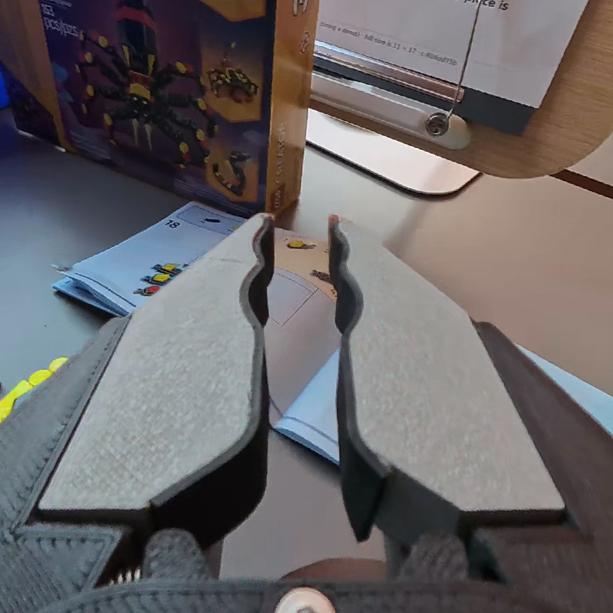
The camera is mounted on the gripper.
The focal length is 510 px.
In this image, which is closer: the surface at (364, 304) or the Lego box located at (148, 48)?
The surface at (364, 304)

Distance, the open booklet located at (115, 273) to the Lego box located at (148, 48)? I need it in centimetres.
11.6 centimetres

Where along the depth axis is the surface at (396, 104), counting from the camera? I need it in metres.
0.260 metres

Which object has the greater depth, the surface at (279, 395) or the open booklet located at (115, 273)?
The open booklet located at (115, 273)

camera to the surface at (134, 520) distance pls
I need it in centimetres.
6.5 centimetres

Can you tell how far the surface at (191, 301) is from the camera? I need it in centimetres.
10.0 centimetres

